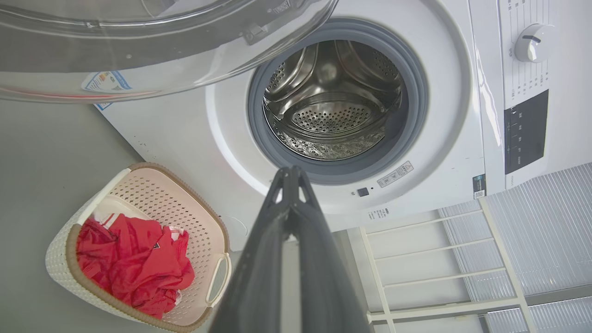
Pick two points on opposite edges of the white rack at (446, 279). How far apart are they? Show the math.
Actual size ≈ 99.3 cm
Endpoints: (379, 296), (511, 264)
Apparent size = √((511 − 379)² + (296 − 264)²) = 136 px
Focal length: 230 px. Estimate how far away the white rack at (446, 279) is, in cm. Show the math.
Distance = focal length × actual size / apparent size = 230 × 99.3 / 136 = 167.9 cm
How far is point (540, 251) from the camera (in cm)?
147.4
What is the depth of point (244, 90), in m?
0.445
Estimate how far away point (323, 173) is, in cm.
54.4
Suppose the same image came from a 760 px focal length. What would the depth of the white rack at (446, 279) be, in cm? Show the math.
Distance = focal length × actual size / apparent size = 760 × 99.3 / 136 = 554.9 cm
